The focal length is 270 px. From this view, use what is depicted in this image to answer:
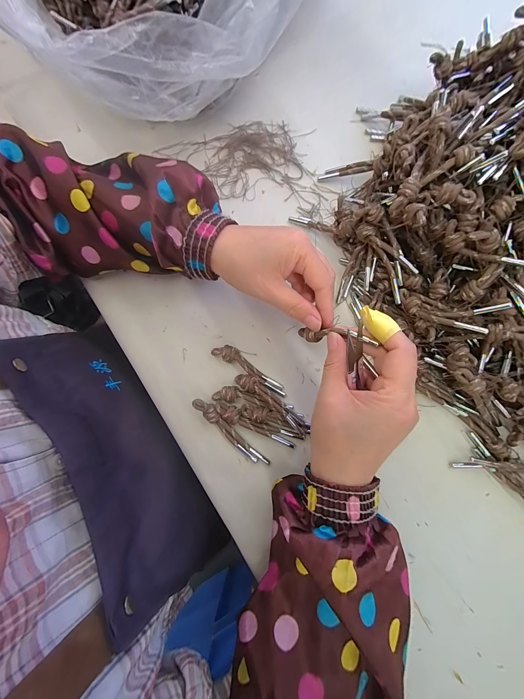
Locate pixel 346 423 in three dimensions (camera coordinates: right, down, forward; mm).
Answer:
(58, 51, 186)

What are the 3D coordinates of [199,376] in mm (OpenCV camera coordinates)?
(-66, 28, 287)

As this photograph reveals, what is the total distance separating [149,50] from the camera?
226 millimetres

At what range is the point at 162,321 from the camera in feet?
0.981

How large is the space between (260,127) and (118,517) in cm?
44.4

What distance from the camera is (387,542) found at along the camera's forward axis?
7.43 inches

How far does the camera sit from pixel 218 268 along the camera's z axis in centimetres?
22.3

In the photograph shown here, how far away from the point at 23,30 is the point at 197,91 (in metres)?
0.139

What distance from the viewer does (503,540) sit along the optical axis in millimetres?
251

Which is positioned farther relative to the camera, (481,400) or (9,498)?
(481,400)

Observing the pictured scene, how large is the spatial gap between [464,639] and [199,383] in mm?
326

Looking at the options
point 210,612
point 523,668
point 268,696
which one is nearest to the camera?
point 268,696

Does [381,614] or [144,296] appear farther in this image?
[144,296]

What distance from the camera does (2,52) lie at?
38.8 centimetres

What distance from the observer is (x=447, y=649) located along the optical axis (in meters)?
0.236

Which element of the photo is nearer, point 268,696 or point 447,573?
point 268,696

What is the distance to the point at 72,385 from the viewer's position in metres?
0.246

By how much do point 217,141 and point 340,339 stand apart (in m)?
0.304

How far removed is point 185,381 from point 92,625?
7.25 inches

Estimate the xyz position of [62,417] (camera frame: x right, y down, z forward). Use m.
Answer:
(-0.156, 0.053, 0.214)

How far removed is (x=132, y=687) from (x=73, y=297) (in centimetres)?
56.3

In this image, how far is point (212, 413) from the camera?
263 millimetres

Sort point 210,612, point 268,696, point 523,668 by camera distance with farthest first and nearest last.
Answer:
point 210,612 → point 523,668 → point 268,696
